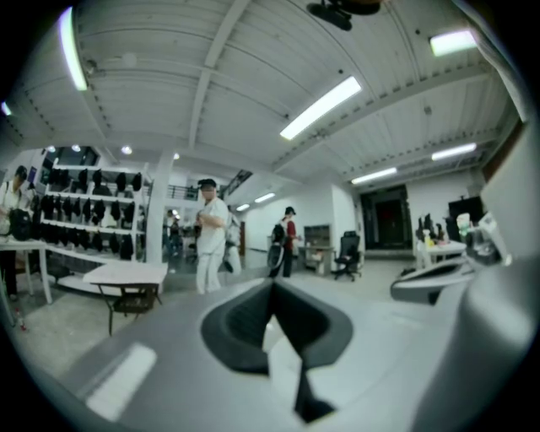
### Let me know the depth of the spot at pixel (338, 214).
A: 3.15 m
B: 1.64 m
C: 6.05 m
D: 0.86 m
A: 3.15 m

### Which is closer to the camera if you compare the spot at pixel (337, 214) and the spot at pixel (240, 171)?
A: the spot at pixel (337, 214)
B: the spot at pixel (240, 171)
A: the spot at pixel (337, 214)

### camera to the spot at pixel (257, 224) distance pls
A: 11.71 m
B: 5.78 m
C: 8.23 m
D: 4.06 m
B: 5.78 m

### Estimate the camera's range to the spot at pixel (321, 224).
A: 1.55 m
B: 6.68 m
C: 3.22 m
C: 3.22 m

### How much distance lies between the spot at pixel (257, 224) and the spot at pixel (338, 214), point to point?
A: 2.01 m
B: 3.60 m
B: 3.60 m

